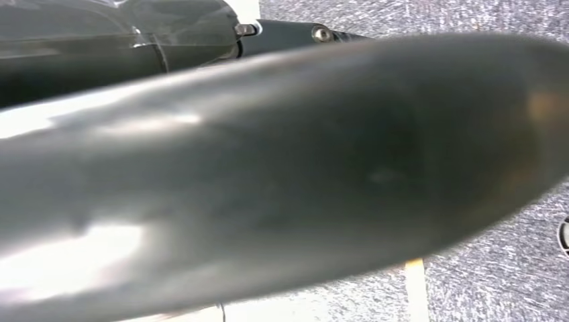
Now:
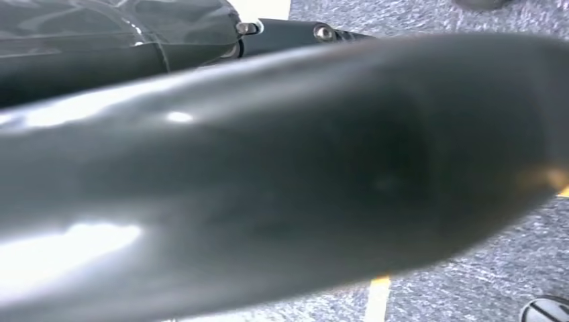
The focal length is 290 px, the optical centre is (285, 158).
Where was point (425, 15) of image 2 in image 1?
out of view
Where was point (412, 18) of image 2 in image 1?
out of view
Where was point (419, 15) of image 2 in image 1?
out of view
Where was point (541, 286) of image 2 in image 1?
out of view
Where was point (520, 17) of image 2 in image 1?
out of view
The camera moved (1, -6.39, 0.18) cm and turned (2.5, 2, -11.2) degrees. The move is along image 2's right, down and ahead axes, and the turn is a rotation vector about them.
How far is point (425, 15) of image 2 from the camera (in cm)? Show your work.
Match in image 1: out of view, so can't triangulate
Depth ≈ 93.5 cm
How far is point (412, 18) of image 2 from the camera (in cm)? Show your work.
Match in image 1: out of view, so can't triangulate
Depth ≈ 95.5 cm
